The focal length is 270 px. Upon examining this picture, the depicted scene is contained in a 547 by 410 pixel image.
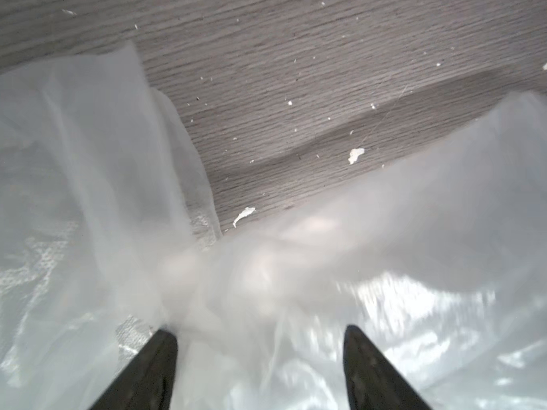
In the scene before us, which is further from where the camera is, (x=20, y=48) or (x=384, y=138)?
(x=384, y=138)

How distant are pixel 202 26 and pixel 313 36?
58 mm

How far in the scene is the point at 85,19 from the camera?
11.6 cm

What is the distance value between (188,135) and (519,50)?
0.203 meters

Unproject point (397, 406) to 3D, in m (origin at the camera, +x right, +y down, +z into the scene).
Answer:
(0.030, 0.046, 0.070)

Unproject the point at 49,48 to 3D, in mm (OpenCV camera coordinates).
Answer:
(-106, -69, 115)

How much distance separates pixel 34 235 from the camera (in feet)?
0.426

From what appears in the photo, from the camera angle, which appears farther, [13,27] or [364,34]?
[364,34]

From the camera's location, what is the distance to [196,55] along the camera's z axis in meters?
0.131

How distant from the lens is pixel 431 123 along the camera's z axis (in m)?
0.167

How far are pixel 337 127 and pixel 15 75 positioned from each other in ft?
0.536

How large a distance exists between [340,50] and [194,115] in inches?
3.39

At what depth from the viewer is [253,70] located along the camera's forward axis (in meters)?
0.139

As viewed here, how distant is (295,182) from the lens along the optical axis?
0.158 metres

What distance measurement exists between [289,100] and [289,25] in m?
0.035

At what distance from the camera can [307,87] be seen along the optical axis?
147mm

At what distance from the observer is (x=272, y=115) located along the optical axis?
0.146 m

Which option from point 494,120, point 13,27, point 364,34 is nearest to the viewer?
point 13,27

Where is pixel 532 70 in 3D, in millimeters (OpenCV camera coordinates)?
(159, -79, 175)

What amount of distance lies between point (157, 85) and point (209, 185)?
55 millimetres

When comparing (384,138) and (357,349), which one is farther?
(384,138)

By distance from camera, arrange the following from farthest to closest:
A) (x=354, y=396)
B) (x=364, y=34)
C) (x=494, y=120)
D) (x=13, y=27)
(x=494, y=120) > (x=364, y=34) > (x=13, y=27) > (x=354, y=396)

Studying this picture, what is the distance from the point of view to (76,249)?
137 millimetres
